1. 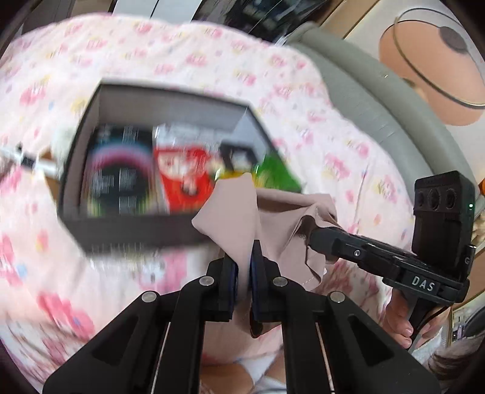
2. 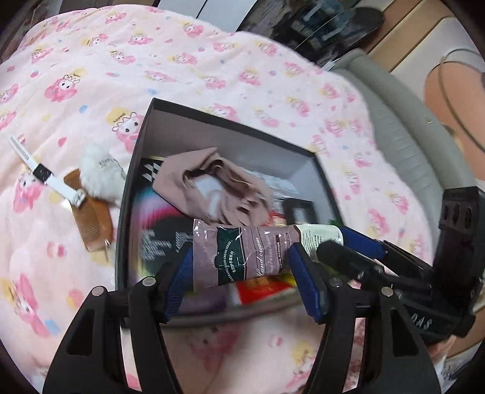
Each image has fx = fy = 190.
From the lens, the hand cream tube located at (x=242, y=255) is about 5in away.
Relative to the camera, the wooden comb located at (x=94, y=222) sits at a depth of 7in.
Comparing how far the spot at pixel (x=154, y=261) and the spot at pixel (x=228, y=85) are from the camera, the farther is the spot at pixel (x=228, y=85).
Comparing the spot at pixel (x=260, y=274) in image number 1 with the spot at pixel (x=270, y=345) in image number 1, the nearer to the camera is the spot at pixel (x=260, y=274) in image number 1.
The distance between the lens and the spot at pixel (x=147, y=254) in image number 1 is 8in.
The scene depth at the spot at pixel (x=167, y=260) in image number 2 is 7in.
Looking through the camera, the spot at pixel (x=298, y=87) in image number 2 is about 24in away.
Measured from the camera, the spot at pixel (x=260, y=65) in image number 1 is 25in away.
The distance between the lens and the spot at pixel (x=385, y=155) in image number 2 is 26in.
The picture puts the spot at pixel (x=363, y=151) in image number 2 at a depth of 24in.
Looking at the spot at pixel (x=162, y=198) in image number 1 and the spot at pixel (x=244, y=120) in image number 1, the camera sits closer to the spot at pixel (x=162, y=198) in image number 1.
